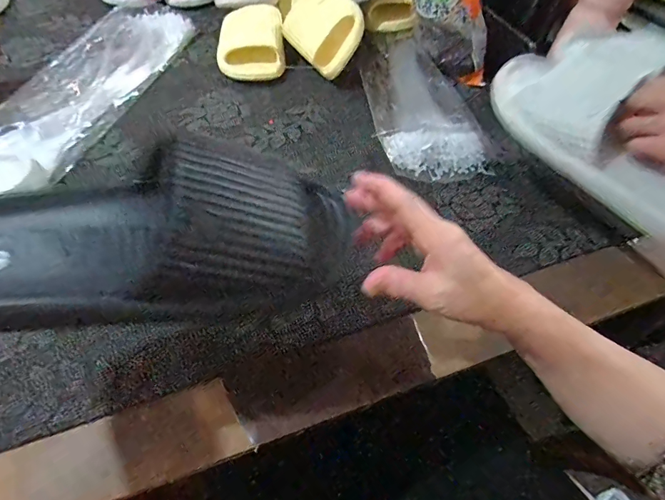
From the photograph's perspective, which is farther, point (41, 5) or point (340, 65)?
point (41, 5)

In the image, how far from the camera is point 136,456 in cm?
32.2

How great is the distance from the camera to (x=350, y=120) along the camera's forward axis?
1.892 ft

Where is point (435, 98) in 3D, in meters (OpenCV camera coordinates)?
(0.153, -0.225, 0.608)

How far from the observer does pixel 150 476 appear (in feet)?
1.047

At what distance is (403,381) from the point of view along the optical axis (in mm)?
370

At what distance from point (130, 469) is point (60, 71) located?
0.575 meters

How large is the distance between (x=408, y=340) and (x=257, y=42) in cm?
51.5

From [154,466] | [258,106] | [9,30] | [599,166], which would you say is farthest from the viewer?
[9,30]

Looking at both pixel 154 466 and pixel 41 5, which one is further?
pixel 41 5

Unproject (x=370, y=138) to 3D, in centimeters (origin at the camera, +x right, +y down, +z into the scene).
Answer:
(5.0, -14.5, 53.7)

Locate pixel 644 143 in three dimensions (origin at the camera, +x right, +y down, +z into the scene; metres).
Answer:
(0.298, -0.101, 0.391)

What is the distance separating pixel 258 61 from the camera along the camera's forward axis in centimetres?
63.6

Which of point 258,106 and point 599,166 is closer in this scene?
point 599,166

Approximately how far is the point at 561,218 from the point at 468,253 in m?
0.246

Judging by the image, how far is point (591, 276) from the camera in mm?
446

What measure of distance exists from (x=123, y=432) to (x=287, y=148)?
1.210 ft

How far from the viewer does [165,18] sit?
691mm

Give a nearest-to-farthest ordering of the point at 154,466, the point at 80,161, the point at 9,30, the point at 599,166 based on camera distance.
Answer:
the point at 154,466 → the point at 599,166 → the point at 80,161 → the point at 9,30

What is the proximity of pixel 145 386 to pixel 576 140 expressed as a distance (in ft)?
1.487

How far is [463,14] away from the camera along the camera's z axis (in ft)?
1.897

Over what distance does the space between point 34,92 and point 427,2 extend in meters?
0.585

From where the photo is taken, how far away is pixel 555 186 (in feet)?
1.611
